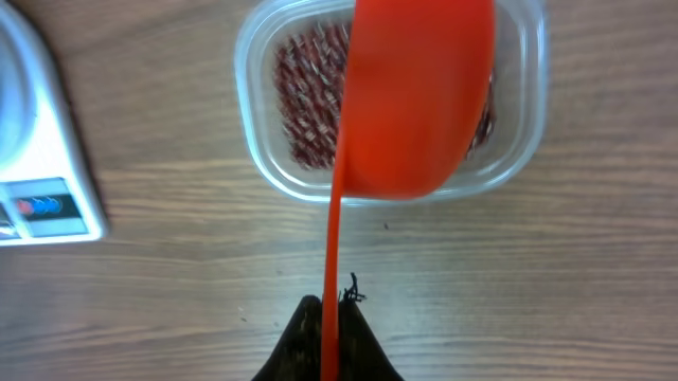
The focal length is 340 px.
Question: The spot at (278, 305) or the spot at (519, 207): which one is farther away from the camera?
[A] the spot at (278, 305) [B] the spot at (519, 207)
Answer: A

Question: Depth order question: does the spot at (256, 350) come after the spot at (239, 160) going away from the camera?
[A] No [B] Yes
Answer: B

Question: Guess how far the spot at (197, 341) is from the lens.
[A] 63 centimetres [B] 34 centimetres [C] 18 centimetres
Answer: B

